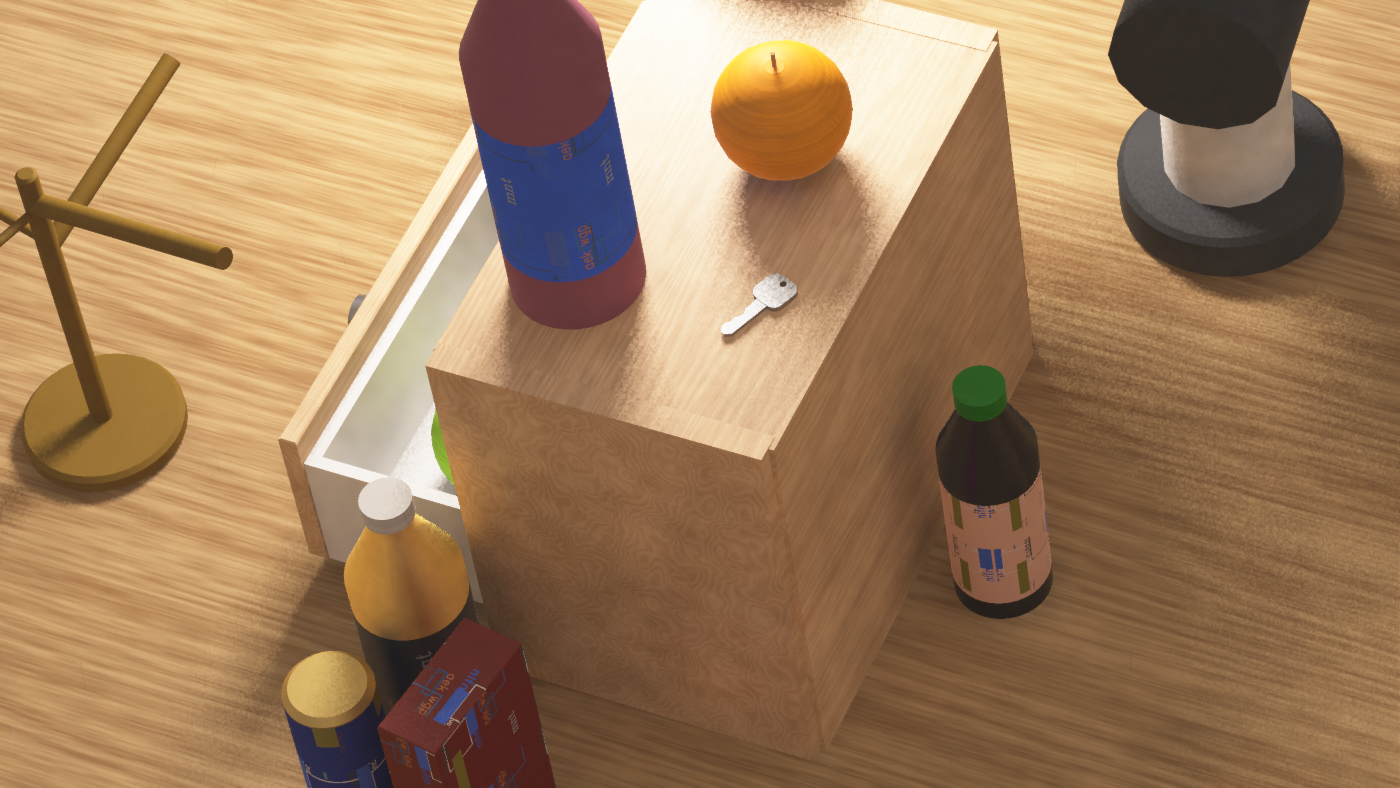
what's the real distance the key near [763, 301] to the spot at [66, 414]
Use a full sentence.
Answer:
The estimated distance from the spot at [66, 414] to the key near [763, 301] is 1.8 feet.
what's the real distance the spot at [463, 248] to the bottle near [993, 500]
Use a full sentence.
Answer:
The estimated distance from the bottle near [993, 500] to the spot at [463, 248] is 1.3 feet.
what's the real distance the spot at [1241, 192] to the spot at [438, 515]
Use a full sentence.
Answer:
The estimated distance from the spot at [438, 515] to the spot at [1241, 192] is 1.7 feet.
